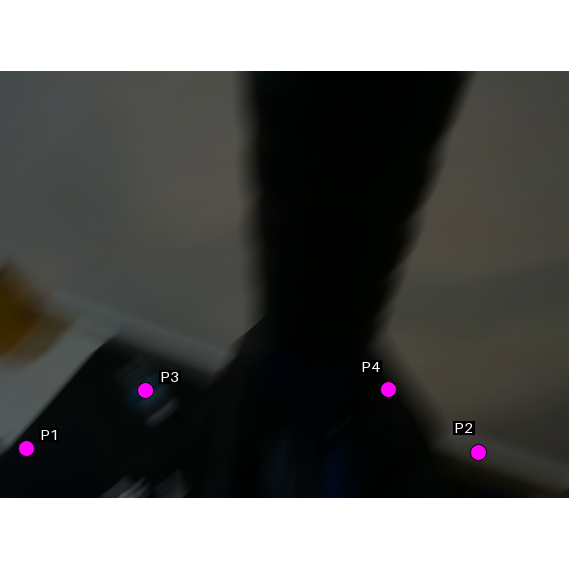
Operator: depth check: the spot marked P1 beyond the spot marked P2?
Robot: yes
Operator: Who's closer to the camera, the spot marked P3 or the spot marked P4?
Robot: Weighing the spot marked P3 against the spot marked P4 for camera distance, the nearer is the spot marked P4.
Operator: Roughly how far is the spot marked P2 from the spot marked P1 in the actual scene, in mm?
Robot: A string stretched from the spot marked P2 to the spot marked P1 would measure 991 mm.
